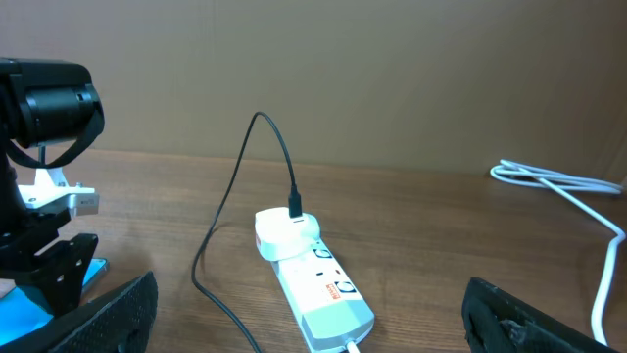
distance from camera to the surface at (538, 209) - 0.512 meters
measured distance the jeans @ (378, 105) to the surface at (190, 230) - not in this picture
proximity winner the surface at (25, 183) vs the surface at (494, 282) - the surface at (494, 282)
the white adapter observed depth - 0.337 meters
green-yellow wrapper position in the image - not in the image
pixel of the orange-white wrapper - orange-white wrapper not found
